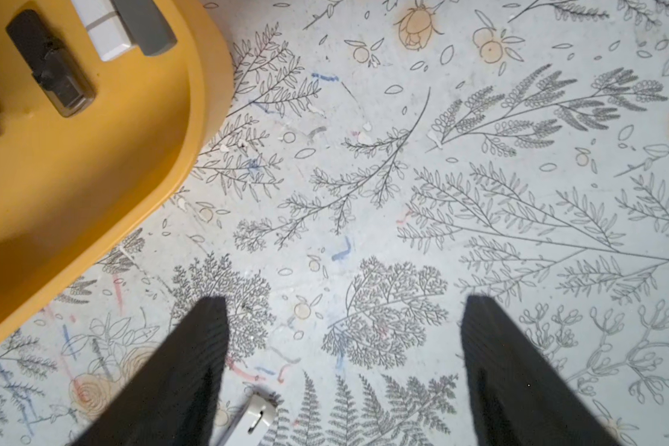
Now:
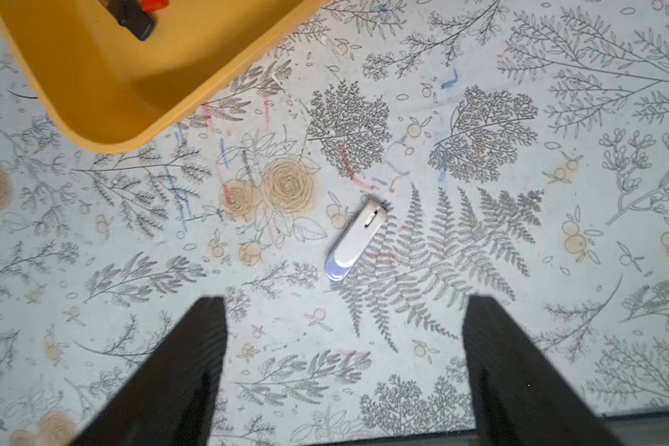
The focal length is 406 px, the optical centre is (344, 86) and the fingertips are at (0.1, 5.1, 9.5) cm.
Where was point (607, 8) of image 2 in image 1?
[524, 164]
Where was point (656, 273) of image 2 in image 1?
out of view
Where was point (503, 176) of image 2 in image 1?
[411, 361]
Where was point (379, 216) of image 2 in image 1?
[266, 416]
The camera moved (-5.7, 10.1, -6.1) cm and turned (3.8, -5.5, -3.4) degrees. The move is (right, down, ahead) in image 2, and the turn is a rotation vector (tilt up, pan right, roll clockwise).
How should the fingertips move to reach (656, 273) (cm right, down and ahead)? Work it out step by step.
Same point in image 1: out of view, so can't triangulate
Estimated depth ~ 25.4 cm
Right of the camera ~ 19.6 cm
Down from the camera ~ 11.0 cm
Offset = (right, down, depth) - fingertips = (19.6, 11.0, 25.4) - (0.1, 5.1, 9.5) = (19.5, 5.9, 15.9) cm
Between the fingers? no
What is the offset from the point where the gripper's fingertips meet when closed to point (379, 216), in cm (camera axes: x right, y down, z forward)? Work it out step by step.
Same point in image 1: (266, 416)
Lens distortion: small
Corrected for the turn = (266, 416) rotated by (-3.8, 5.5, 3.4) degrees = (282, 453)
Shift in y = 453 - 216 = 237 px
Pixels from centre = 453 - 86 = 367 px
Depth = (focal length * move down - pixels from centre * move ahead) / shift = (406 * 10.1 - 367 * (-6.1)) / 237 = (4100.6 - (-2238.7)) / 237 = 6339.3 / 237 = 26.7 cm
Right of the camera ~ 2.3 cm
Down from the camera ~ 8.0 cm
Offset = (right, down, depth) - fingertips = (2.3, 8.0, 26.7) - (0.1, 5.1, 9.5) = (2.2, 2.9, 17.2) cm
Between the fingers? no
